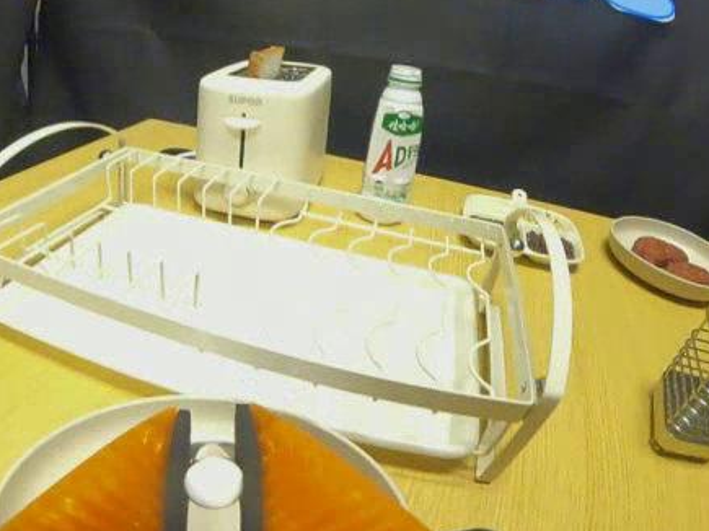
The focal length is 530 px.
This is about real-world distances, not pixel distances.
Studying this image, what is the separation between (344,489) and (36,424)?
24.5 centimetres

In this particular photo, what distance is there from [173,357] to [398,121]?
35.9 cm

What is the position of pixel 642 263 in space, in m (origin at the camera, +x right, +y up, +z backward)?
(0.346, -0.008, -0.567)

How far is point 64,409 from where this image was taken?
11.06 inches

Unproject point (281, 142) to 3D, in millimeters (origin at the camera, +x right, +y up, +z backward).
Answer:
(-70, 138, -508)

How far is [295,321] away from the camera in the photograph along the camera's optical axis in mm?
408

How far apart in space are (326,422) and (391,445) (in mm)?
43

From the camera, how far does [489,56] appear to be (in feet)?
2.649

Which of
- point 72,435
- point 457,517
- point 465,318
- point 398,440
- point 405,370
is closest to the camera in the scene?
point 72,435

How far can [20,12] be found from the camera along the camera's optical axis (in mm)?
742

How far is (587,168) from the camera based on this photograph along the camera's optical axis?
874mm

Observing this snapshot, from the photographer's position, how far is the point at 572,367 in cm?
41.5

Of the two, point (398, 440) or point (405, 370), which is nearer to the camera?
point (398, 440)

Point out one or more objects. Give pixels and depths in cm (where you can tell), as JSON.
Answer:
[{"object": "bottle", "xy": [396, 134], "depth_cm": 54.9}, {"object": "toaster", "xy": [266, 116], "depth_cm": 49.1}, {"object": "dish rack", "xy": [255, 300], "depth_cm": 42.2}, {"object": "plate", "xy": [41, 474]}]

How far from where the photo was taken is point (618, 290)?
1.847 ft

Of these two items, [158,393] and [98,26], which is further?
[98,26]

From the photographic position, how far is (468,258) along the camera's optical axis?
532mm

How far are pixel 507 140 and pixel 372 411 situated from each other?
0.690 m
